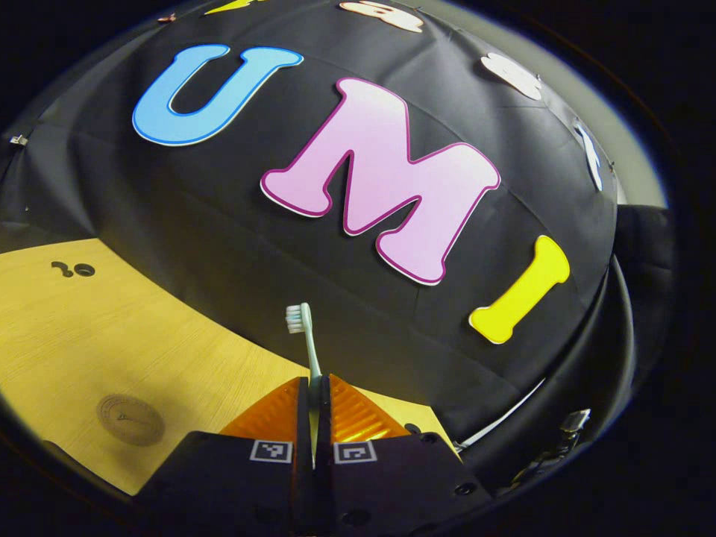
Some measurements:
<question>Is the distance from the camera to the toothbrush @ (306, 319) smaller than the distance from the camera to the spot at pixel (145, 323)?
1) No
2) Yes</question>
<answer>2</answer>
<question>Where along the depth axis is the spot at pixel (438, 352), counting from the camera?
1) 529 millimetres
2) 241 millimetres</question>
<answer>1</answer>
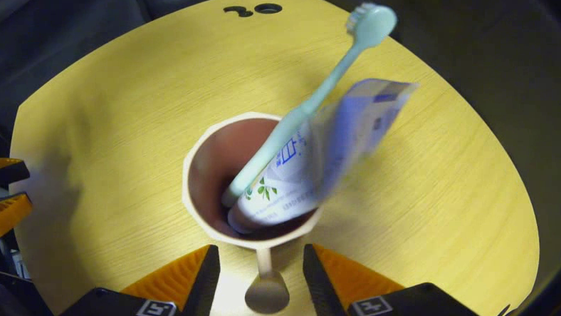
<question>Is the distance from the camera to the spot at pixel (250, 299) smaller than the distance from the camera to the spot at pixel (305, 236)?
1) No
2) Yes</question>
<answer>2</answer>
<question>Where along the depth axis is the spot at pixel (148, 6), counting from the camera?
1) 2120 millimetres
2) 4201 millimetres
3) 1070 millimetres
4) 540 millimetres</question>
<answer>4</answer>
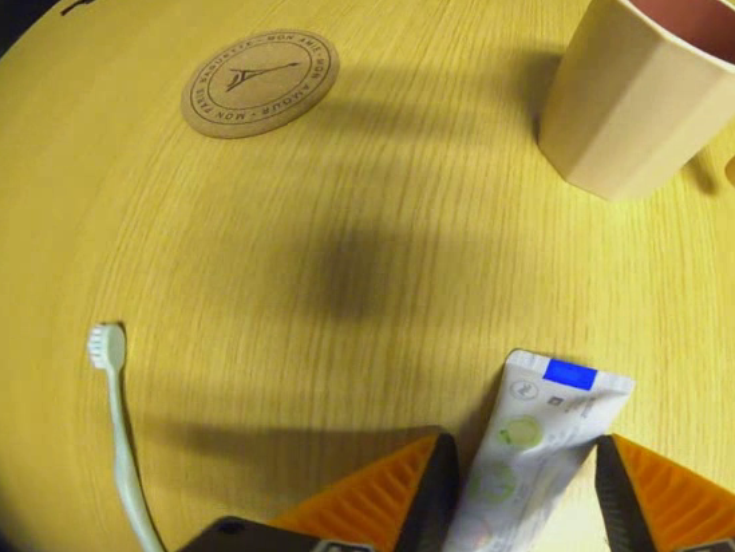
<question>Is the distance from the camera to the cup @ (649, 87) smaller than the distance from the camera to the round coaster @ (260, 85)?
1) No
2) Yes</question>
<answer>2</answer>
<question>Where along the depth axis is the toothpaste @ (513, 476), counting from the camera?
1) 123 millimetres
2) 60 millimetres</question>
<answer>1</answer>
